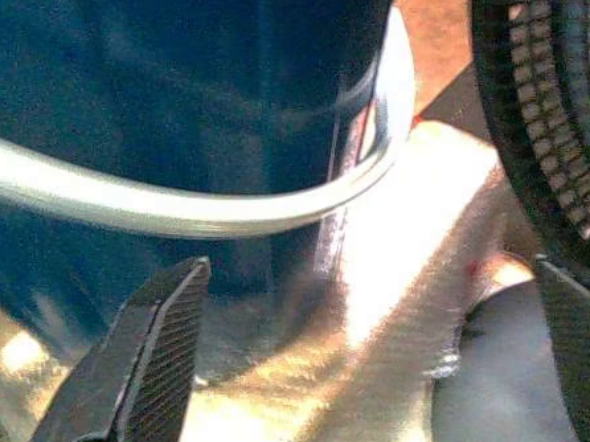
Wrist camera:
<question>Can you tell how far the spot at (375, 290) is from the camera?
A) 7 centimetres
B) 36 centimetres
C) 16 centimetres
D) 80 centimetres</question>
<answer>B</answer>
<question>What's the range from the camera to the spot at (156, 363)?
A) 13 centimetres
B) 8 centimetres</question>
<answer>B</answer>
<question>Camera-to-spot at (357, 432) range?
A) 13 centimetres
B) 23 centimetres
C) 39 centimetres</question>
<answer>C</answer>
